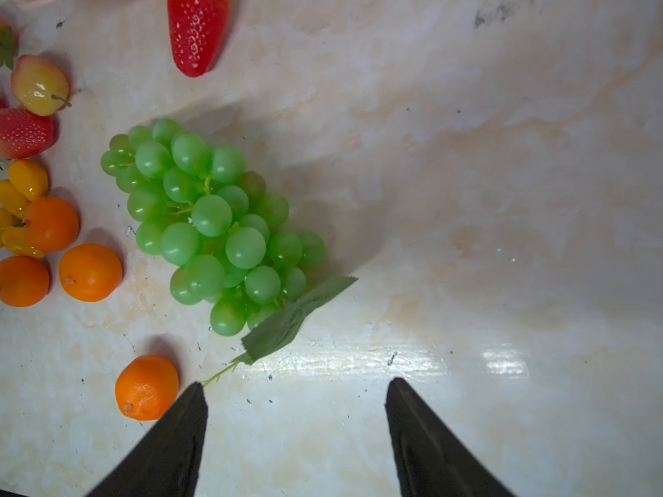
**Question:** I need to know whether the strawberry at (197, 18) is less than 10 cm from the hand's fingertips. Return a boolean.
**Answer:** False

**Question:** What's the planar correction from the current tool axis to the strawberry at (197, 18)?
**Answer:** Left 6.2 cm, then up 12.5 cm

